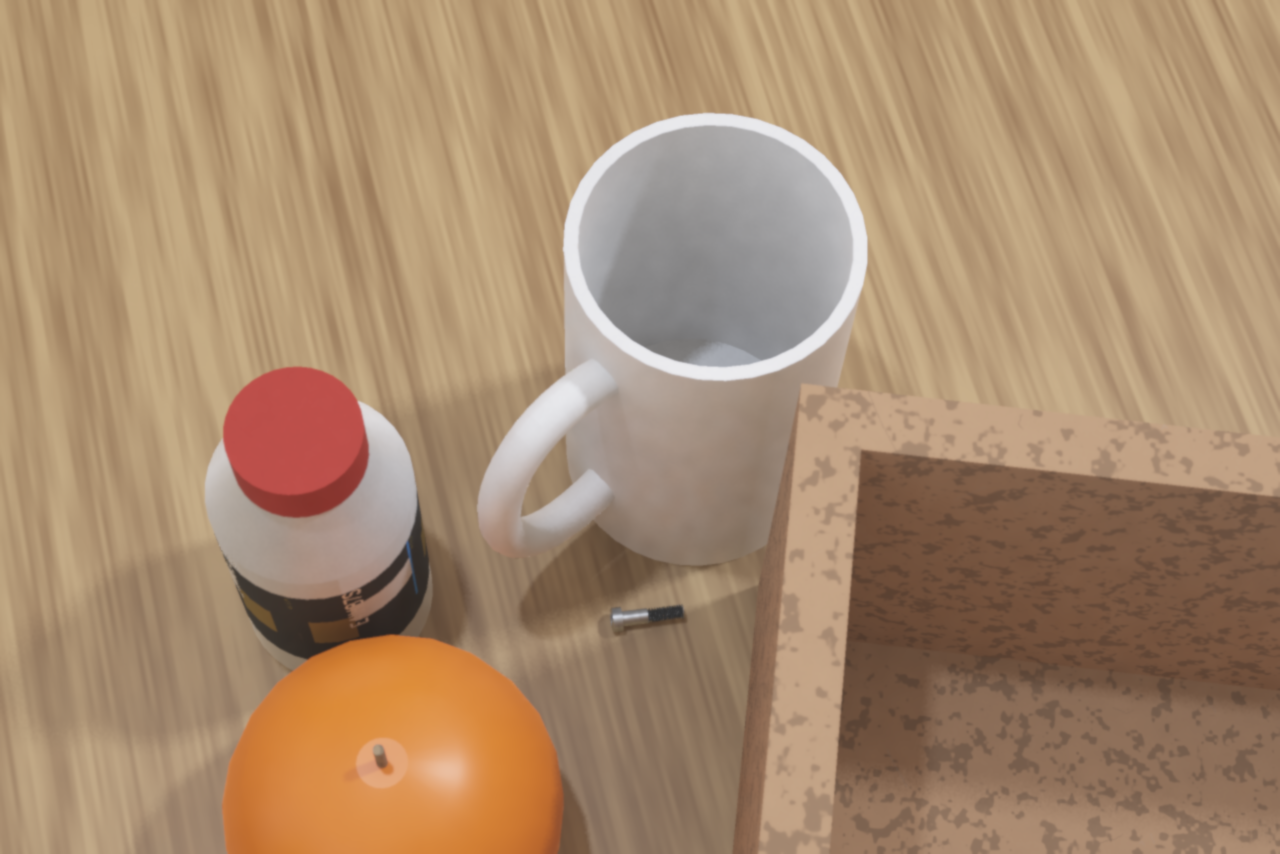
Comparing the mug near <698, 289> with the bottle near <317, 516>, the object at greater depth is the mug.
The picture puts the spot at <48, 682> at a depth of 0.551 metres.
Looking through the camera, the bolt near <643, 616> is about 0.556 metres away.
